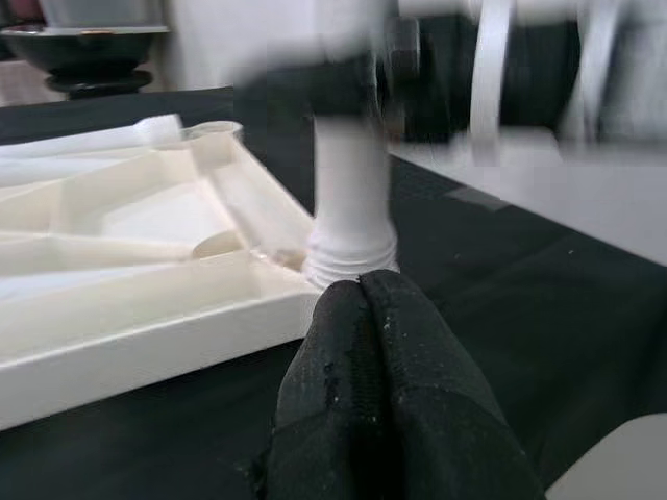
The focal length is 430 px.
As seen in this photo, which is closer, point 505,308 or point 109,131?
point 505,308

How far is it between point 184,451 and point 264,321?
68 mm

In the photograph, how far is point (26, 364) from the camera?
176mm

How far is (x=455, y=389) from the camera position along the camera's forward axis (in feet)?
0.20

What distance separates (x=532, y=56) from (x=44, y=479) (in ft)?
0.82

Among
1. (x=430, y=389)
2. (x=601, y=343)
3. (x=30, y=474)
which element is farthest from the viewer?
(x=601, y=343)

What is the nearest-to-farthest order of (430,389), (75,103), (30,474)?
(430,389), (30,474), (75,103)

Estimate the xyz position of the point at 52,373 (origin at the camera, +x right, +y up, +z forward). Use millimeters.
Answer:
(-121, -51, 183)

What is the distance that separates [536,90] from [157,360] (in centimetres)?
19.6

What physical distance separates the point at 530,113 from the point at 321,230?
128mm

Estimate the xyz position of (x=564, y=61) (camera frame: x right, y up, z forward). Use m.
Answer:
(0.078, 0.066, 0.148)

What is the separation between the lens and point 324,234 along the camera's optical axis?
248mm

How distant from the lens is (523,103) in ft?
0.51

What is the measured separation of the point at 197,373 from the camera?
0.23 m

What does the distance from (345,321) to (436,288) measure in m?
0.26

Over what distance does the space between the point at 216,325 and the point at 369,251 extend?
9.3 centimetres

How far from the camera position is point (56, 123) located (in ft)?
2.46

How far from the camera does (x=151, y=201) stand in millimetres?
384

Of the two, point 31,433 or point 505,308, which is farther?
point 505,308

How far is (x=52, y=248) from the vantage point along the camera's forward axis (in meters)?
0.26

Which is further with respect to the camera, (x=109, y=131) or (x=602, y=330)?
(x=109, y=131)

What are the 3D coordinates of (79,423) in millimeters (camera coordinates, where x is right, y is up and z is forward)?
(-121, -80, 203)

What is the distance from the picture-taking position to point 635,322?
0.30 meters
